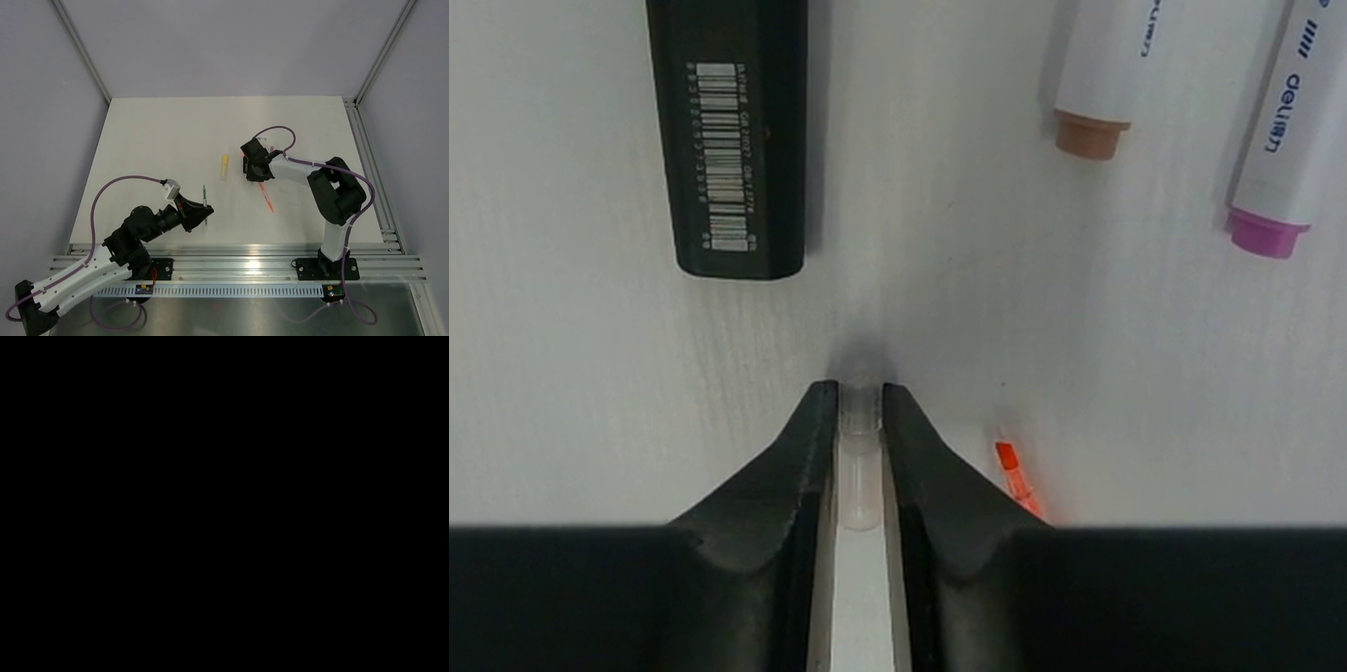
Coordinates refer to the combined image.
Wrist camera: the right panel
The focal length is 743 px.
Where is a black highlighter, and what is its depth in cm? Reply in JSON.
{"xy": [731, 55], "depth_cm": 11.9}
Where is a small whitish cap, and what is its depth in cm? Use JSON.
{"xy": [858, 478], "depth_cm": 15.8}
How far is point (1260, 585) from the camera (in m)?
0.03
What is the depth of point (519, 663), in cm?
3.1
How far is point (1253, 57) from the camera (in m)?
0.12
